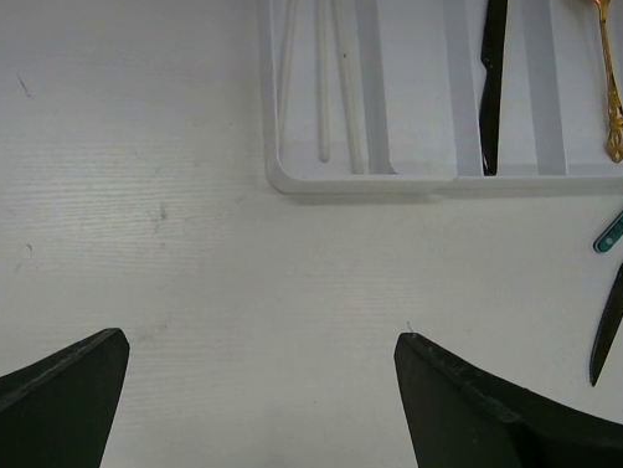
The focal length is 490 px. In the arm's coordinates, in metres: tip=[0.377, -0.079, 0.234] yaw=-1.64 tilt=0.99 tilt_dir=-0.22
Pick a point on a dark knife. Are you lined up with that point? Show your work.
Dark knife: pixel (492, 55)
Going straight down, the gripper lands at: (203, 334)
Offset right in the image ≈ 0.239 m
Offset up in the image ≈ 0.241 m
Image right, in the arm's axes = (cos(yaw), sin(yaw)) = (cos(-1.64), sin(-1.64)) = (-0.069, -0.998)
Image up, in the arm's axes = (-sin(yaw), cos(yaw)) = (0.998, -0.069)
Move = offset right · image right + offset up · image up = 0.239 · (-0.069, -0.998) + 0.241 · (0.998, -0.069) = (0.224, -0.255) m
Goal = tip + move = (0.377, -0.079) + (0.224, -0.255) = (0.601, -0.334) m
Distance to move = √(0.224² + (-0.255)²) = 0.339 m
Lined up (within 0.02 m)? 0.339 ≥ 0.02, so no
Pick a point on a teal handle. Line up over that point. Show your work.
Teal handle: pixel (613, 231)
Going straight down, the gripper lands at: (203, 334)
Offset right in the image ≈ 0.363 m
Offset up in the image ≈ 0.094 m
Image right, in the arm's axes = (cos(yaw), sin(yaw)) = (cos(-1.64), sin(-1.64)) = (-0.069, -0.998)
Image up, in the arm's axes = (-sin(yaw), cos(yaw)) = (0.998, -0.069)
Move = offset right · image right + offset up · image up = 0.363 · (-0.069, -0.998) + 0.094 · (0.998, -0.069) = (0.069, -0.369) m
Goal = tip + move = (0.377, -0.079) + (0.069, -0.369) = (0.446, -0.448) m
Distance to move = √(0.069² + (-0.369)²) = 0.375 m
Lined up already (within 0.02 m)? 0.375 ≥ 0.02, so no
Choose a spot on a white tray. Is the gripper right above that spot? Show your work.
White tray: pixel (415, 30)
Going straight down, the gripper lands at: (203, 334)
Offset right in the image ≈ 0.169 m
Offset up in the image ≈ 0.255 m
Image right, in the arm's axes = (cos(yaw), sin(yaw)) = (cos(-1.64), sin(-1.64)) = (-0.069, -0.998)
Image up, in the arm's axes = (-sin(yaw), cos(yaw)) = (0.998, -0.069)
Move = offset right · image right + offset up · image up = 0.169 · (-0.069, -0.998) + 0.255 · (0.998, -0.069) = (0.243, -0.186) m
Goal = tip + move = (0.377, -0.079) + (0.243, -0.186) = (0.620, -0.265) m
Distance to move = √(0.243² + (-0.186)²) = 0.306 m
Lined up (within 0.02 m)? 0.306 ≥ 0.02, so no
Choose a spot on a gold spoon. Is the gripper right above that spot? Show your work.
Gold spoon: pixel (616, 147)
Going straight down, the gripper lands at: (203, 334)
Offset right in the image ≈ 0.364 m
Offset up in the image ≈ 0.171 m
Image right, in the arm's axes = (cos(yaw), sin(yaw)) = (cos(-1.64), sin(-1.64)) = (-0.069, -0.998)
Image up, in the arm's axes = (-sin(yaw), cos(yaw)) = (0.998, -0.069)
Move = offset right · image right + offset up · image up = 0.364 · (-0.069, -0.998) + 0.171 · (0.998, -0.069) = (0.146, -0.375) m
Goal = tip + move = (0.377, -0.079) + (0.146, -0.375) = (0.523, -0.454) m
Distance to move = √(0.146² + (-0.375)²) = 0.402 m
Lined up (within 0.02 m)? 0.402 ≥ 0.02, so no
